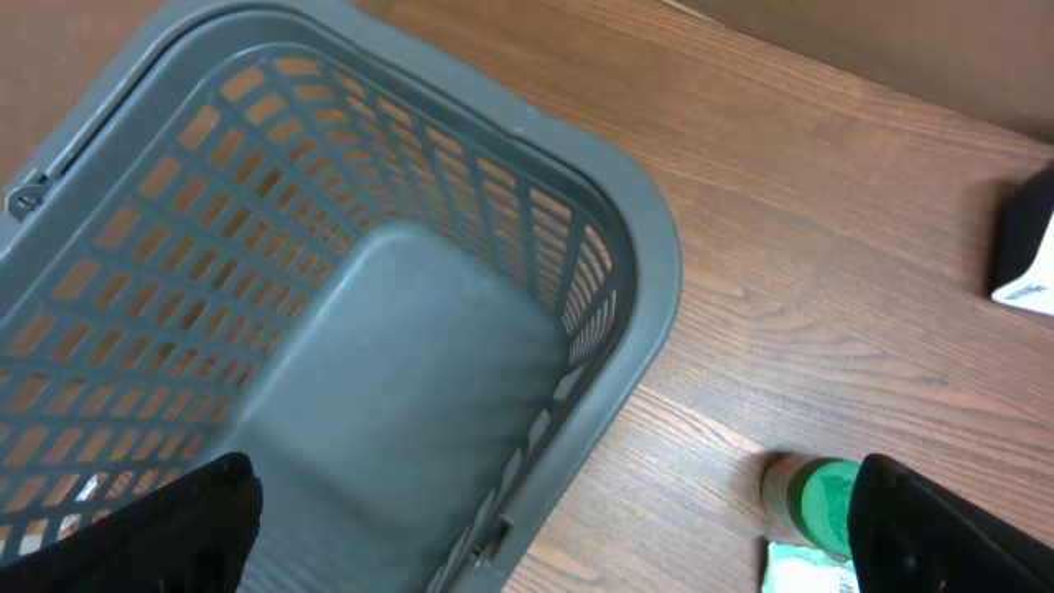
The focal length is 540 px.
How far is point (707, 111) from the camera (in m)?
0.54
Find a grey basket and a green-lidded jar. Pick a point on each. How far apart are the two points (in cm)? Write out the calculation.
Grey basket: at (341, 264), depth ≈ 50.3 cm
Green-lidded jar: at (807, 485), depth ≈ 37.7 cm
Difference in the image plane ≈ 40.8 cm
Depth difference = 50.3 - 37.7 = 12.6 cm
Total distance = sqrt(difference in the image plane^2 + depth difference^2) = sqrt(40.8^2 + 12.6^2) = 42.7 cm
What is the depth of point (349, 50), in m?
0.27
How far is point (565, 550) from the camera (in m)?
0.46
